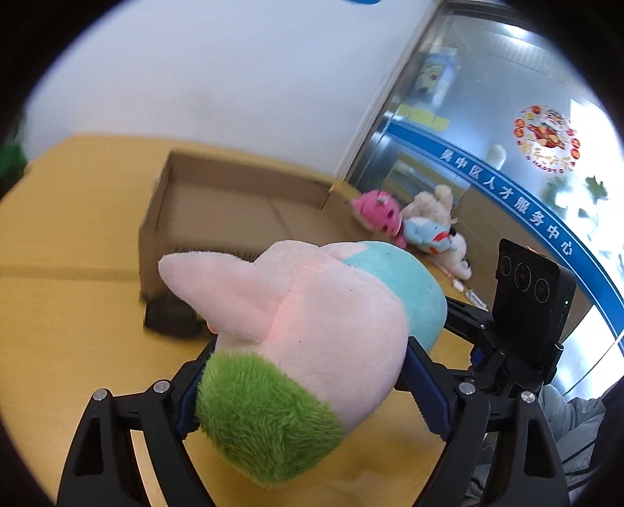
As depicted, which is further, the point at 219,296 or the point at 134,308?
the point at 134,308

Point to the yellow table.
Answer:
(59,332)

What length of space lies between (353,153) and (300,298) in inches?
48.53

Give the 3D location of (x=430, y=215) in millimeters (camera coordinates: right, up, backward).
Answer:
(405, 188, -746)

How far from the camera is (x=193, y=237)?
33.3 centimetres

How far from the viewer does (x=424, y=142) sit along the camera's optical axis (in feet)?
2.94

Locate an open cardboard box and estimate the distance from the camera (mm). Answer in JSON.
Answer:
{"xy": [234, 211], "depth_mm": 454}

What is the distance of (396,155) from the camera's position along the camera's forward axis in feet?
3.39

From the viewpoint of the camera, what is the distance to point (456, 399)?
6.7cm

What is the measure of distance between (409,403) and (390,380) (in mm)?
236

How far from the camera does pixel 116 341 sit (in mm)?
171

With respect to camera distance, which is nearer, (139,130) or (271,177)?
(271,177)

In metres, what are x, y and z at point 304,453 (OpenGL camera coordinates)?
(-0.004, -0.071, -0.073)

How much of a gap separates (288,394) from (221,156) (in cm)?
85.4

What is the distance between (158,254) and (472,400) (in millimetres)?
239

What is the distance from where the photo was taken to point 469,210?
765 mm

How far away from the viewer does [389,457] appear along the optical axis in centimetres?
19.7

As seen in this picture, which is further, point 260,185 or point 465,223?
point 465,223

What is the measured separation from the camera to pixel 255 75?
0.69 metres
